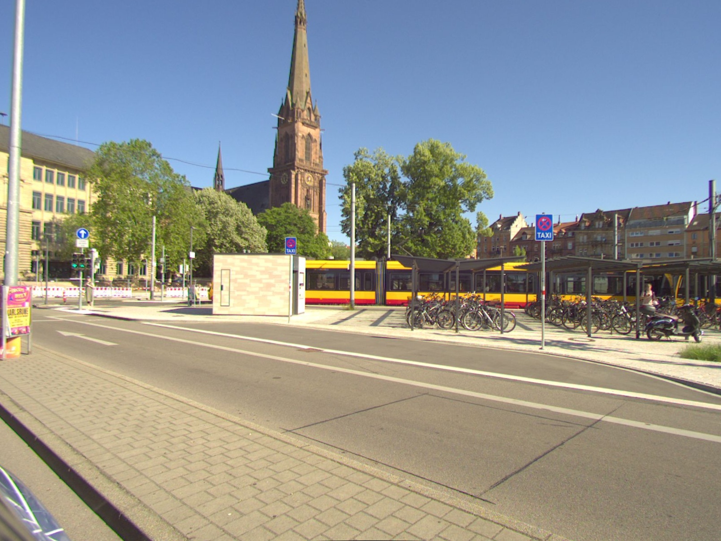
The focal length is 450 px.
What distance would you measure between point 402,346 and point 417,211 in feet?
151

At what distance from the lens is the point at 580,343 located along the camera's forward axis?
12992mm

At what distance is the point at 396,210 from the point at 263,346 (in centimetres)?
5491

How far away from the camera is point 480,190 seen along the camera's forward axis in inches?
2328

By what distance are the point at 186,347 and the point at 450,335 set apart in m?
7.91

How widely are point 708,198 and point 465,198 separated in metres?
33.6

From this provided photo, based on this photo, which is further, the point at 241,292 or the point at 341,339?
the point at 241,292

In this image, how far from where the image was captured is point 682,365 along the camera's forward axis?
866 centimetres

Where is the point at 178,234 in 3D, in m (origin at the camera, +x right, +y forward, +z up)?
(-27.25, 68.41, 5.28)

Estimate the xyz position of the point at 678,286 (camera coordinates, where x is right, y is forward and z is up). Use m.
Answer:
(20.40, 28.21, -1.03)

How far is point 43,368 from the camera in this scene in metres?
7.22

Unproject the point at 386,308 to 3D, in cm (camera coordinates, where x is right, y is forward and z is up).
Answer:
(161, 2763, -227)

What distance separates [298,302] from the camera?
22.2 metres

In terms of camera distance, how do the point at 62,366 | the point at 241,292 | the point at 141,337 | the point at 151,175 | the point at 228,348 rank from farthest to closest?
the point at 151,175 > the point at 241,292 > the point at 141,337 > the point at 228,348 > the point at 62,366

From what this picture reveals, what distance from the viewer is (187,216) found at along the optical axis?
64098 millimetres

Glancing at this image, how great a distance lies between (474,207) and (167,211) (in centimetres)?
4359

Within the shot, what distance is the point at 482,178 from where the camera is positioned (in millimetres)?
56305

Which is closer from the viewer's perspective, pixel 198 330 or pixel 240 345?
pixel 240 345

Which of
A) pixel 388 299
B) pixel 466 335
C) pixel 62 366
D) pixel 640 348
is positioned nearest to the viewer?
pixel 62 366

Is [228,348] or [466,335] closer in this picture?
[228,348]

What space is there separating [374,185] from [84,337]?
55.5 metres

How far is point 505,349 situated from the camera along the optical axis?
35.3 feet

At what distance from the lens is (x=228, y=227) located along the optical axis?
69330 mm
